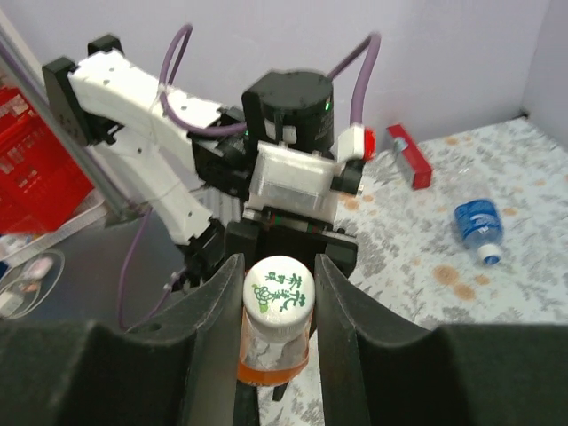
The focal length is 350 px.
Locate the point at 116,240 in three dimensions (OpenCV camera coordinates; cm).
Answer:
(-39.9, 5.5, 82.7)

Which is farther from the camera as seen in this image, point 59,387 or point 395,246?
point 395,246

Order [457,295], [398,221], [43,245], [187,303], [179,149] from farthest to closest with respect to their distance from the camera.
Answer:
[43,245] → [398,221] → [457,295] → [179,149] → [187,303]

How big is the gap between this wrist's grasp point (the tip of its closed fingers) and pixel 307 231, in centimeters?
8.3

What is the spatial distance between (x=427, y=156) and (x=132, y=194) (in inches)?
28.14

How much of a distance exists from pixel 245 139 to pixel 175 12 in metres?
0.475

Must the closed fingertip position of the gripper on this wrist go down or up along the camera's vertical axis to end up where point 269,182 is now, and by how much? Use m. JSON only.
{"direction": "up", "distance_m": 0.038}

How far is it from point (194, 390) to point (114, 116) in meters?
0.408

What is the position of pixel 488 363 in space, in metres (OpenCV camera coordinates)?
(0.019, 0.013, 0.031)

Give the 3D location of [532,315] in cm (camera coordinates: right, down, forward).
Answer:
(36.4, 14.5, 50.7)

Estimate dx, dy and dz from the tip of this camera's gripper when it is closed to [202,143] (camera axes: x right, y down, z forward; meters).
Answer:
(-0.076, -0.089, 0.182)

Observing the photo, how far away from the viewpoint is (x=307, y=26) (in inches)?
26.62

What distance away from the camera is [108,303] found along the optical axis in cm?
69.0

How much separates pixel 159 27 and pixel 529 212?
76.6 centimetres

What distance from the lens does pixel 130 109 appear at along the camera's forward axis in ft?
1.220

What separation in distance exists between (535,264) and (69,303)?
871mm

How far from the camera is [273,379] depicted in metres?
0.187

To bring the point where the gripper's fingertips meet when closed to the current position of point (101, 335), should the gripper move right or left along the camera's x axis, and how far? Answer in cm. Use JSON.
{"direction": "left", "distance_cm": 1.6}

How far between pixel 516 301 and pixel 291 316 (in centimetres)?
54.9

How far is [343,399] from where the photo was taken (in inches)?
2.45

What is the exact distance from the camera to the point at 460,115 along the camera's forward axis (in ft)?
2.838

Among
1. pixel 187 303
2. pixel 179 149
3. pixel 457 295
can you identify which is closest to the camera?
pixel 187 303

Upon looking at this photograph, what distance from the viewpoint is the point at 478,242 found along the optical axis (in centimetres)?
57.7

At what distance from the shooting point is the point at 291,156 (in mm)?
186

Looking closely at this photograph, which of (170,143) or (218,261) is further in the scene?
(218,261)

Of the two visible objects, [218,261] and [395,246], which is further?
[395,246]

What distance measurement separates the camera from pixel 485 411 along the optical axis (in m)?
0.029
